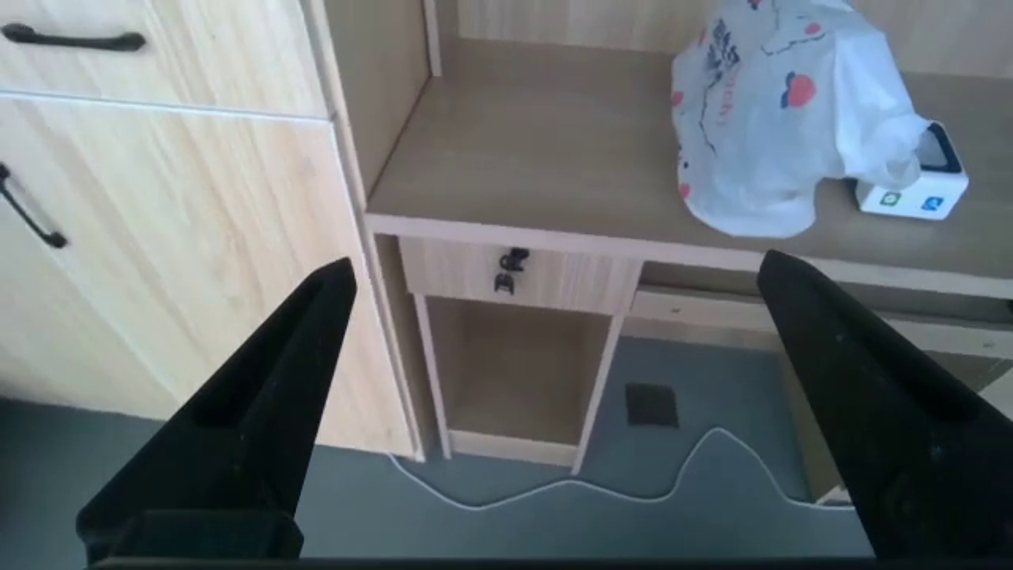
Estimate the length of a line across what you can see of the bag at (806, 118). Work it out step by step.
Real size ≈ 20.2 cm
Endpoints: (673, 118), (920, 118)
Size in pixels = 920 − 673 = 247 px
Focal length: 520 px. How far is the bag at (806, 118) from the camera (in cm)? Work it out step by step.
Depth = focal length × real size / size in pixels = 520 × 20.2 / 247 = 42.5 cm
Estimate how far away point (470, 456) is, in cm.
100.9
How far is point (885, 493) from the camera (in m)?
0.085
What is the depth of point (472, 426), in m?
0.935
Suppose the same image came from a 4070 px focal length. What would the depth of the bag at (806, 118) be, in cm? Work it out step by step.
Depth = focal length × real size / size in pixels = 4070 × 20.2 / 247 = 332.9 cm
